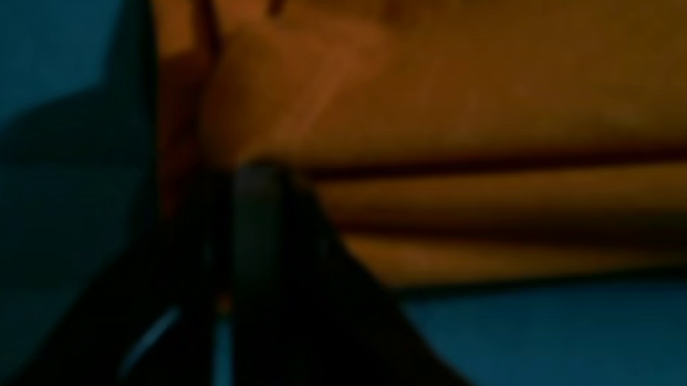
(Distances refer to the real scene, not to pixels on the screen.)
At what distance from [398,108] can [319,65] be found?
0.065ft

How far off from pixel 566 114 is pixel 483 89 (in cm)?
2.1

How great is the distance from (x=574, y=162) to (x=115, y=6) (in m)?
0.111

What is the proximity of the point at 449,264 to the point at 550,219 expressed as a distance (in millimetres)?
26

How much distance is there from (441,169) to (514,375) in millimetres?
59

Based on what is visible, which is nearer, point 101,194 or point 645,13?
point 101,194

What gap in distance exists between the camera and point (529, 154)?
148mm

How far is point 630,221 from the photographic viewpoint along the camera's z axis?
156 mm

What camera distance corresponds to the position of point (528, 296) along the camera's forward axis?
162mm

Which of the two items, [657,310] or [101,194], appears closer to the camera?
[101,194]

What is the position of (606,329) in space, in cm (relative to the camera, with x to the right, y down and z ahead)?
(6.9, 3.7, 16.9)

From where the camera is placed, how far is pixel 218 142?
0.125 m

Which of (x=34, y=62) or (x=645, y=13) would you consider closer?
(x=34, y=62)

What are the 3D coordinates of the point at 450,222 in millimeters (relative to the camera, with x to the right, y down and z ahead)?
(24, 7, 143)

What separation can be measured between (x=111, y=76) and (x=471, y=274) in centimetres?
9.5

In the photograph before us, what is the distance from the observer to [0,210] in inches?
4.78

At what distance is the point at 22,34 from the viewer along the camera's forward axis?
0.414ft

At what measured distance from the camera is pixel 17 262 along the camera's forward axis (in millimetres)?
122

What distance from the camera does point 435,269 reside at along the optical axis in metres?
0.143

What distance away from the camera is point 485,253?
0.484 feet

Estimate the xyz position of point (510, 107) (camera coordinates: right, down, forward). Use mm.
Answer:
(37, -18, 146)
